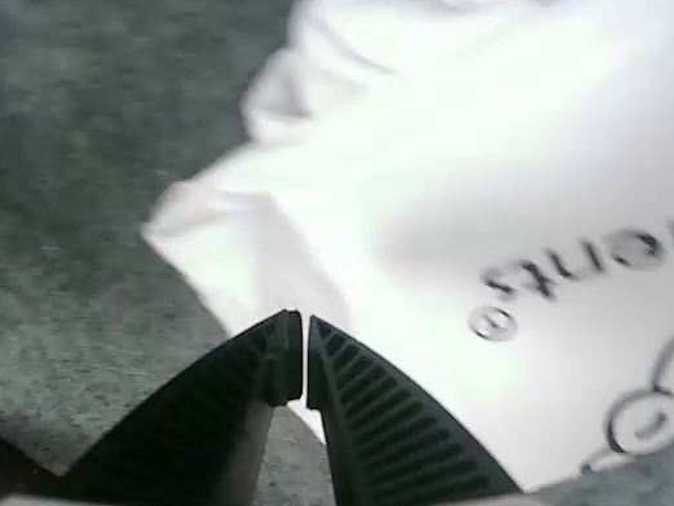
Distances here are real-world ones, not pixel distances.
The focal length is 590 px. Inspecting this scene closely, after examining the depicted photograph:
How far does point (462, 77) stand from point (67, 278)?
5.52 inches

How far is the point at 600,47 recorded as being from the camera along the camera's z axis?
0.140m

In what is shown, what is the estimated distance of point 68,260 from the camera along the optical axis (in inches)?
7.51

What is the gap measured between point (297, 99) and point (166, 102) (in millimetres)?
38

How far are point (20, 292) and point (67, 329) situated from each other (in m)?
0.020

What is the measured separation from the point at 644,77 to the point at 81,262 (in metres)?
0.172

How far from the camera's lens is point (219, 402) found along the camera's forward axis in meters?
0.102

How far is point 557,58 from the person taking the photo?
140 millimetres

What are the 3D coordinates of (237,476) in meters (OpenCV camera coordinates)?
(-0.016, 0.035, 0.095)

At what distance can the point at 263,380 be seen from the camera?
0.111 metres

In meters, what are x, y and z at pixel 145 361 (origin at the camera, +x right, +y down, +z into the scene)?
(-0.069, 0.039, 0.215)

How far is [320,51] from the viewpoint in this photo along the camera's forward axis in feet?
0.448

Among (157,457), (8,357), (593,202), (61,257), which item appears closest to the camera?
(157,457)

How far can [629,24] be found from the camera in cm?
13.7

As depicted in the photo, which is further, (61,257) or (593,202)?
(61,257)

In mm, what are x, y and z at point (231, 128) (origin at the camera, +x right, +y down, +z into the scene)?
(-29, -34, 161)

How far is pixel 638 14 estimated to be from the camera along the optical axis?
13.6cm

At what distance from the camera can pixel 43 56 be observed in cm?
15.3

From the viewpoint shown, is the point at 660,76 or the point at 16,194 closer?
the point at 660,76

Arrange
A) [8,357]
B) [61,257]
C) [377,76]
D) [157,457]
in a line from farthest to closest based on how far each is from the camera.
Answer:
[8,357]
[61,257]
[377,76]
[157,457]

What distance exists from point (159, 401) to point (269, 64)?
3.52 inches

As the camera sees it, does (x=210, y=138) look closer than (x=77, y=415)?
Yes

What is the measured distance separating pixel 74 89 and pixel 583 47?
0.429 ft
